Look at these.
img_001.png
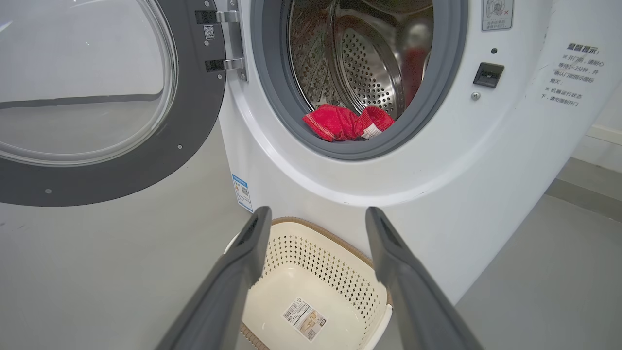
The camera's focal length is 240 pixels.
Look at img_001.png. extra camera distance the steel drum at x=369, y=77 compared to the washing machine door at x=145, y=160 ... 25.9 centimetres
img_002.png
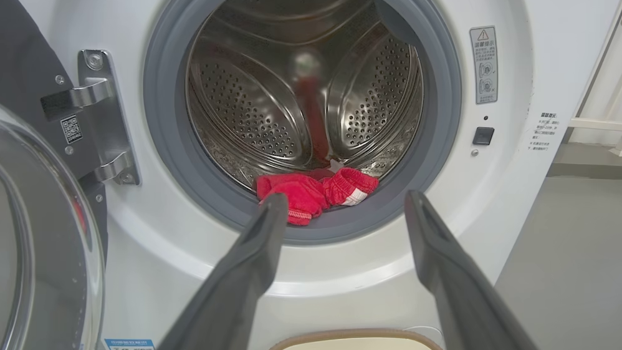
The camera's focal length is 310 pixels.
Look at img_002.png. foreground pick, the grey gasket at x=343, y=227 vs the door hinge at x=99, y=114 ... the door hinge
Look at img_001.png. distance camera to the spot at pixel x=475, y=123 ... 25.8 centimetres
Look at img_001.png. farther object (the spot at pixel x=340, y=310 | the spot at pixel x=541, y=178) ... the spot at pixel x=340, y=310
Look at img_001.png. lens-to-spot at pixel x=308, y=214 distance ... 50.8 centimetres
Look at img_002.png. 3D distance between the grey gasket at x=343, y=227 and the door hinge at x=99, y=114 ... 29.0 centimetres
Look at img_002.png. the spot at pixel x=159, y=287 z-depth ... 40.9 centimetres
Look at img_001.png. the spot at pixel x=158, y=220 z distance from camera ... 67.8 centimetres
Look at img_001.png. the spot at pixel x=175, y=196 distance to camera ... 77.2 centimetres
